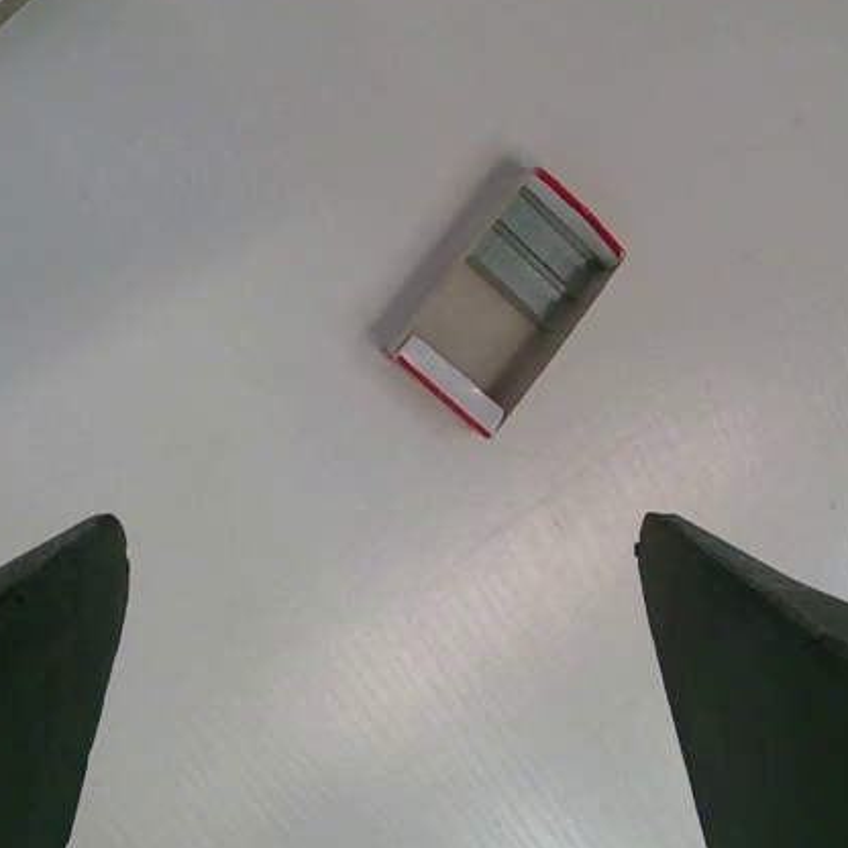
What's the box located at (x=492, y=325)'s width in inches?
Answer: 1.6 inches
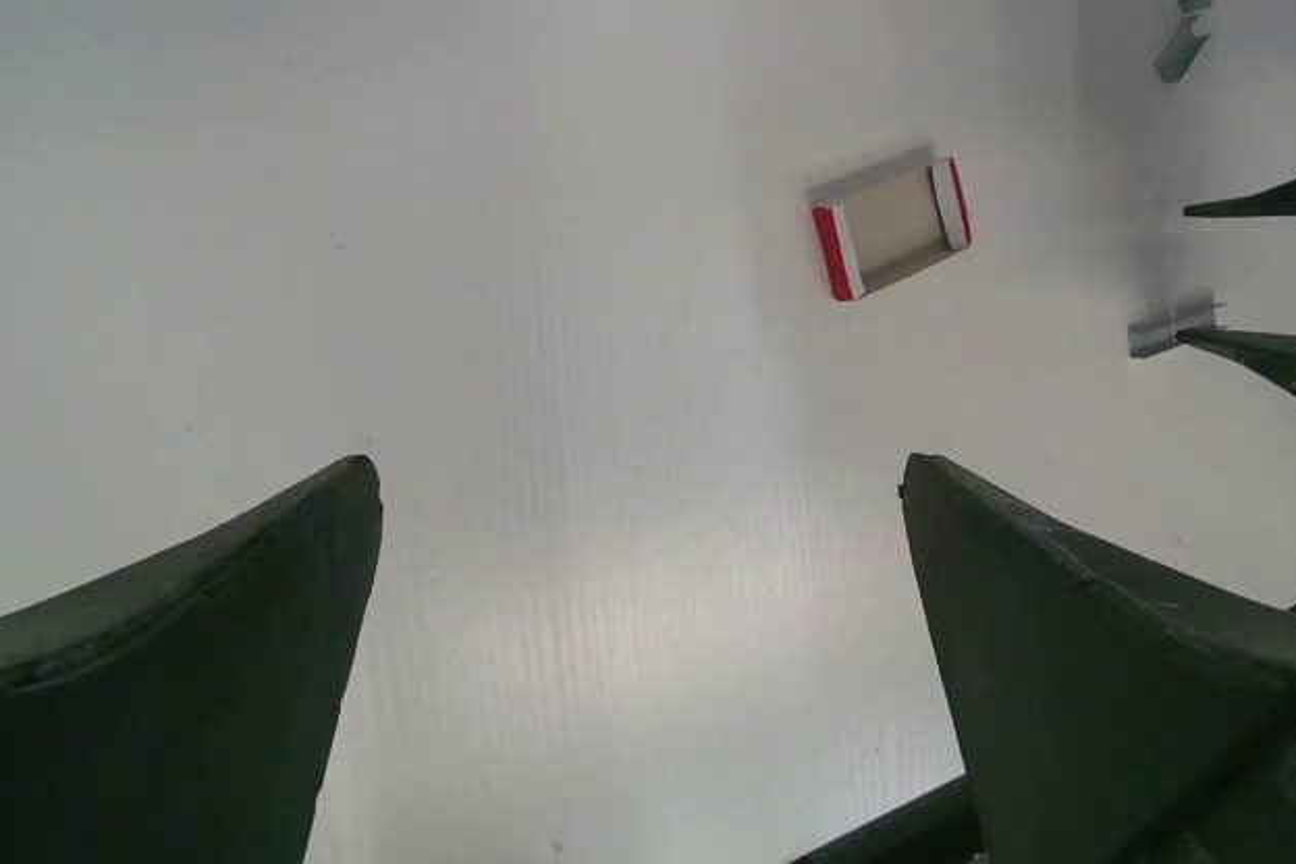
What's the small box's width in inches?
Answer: 1.8 inches
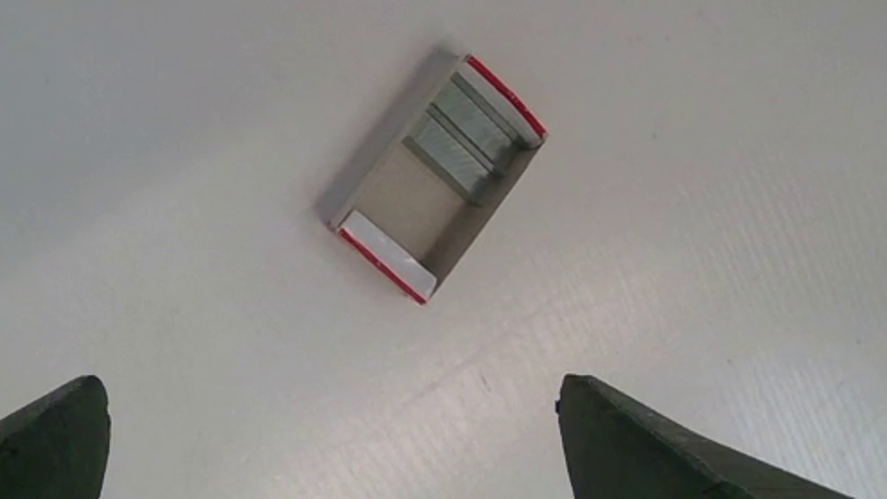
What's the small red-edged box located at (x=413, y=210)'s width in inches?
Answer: 1.7 inches
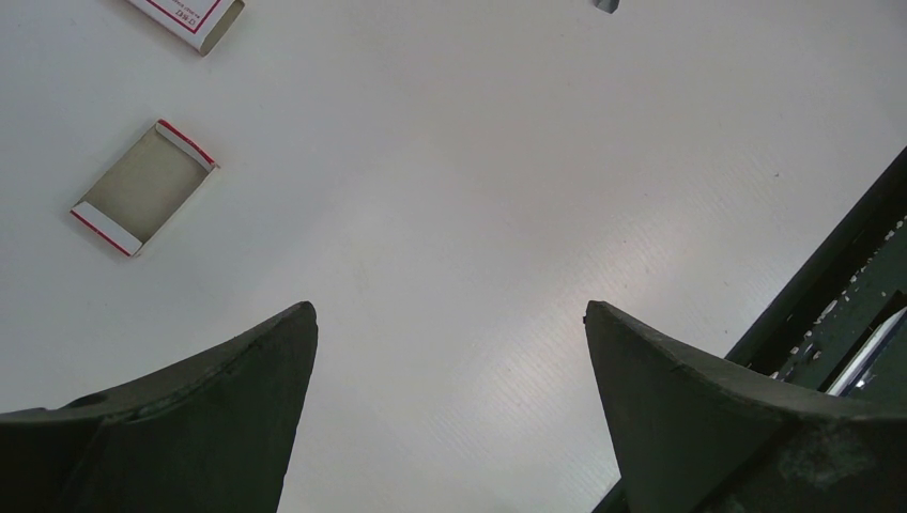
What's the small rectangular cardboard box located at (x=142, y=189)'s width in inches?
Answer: 1.6 inches
